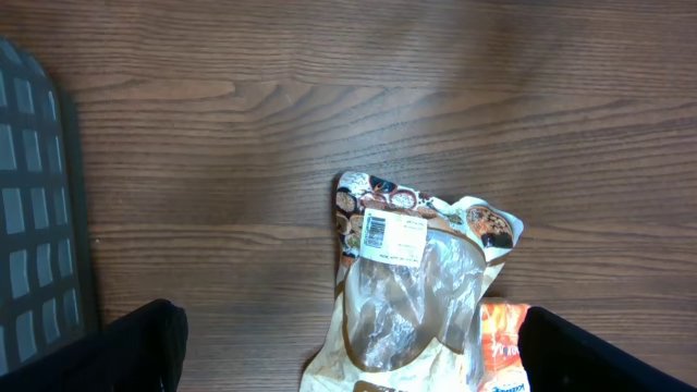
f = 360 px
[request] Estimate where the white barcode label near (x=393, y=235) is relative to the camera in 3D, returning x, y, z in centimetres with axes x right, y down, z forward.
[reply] (3.3, 2.9, 27.1)
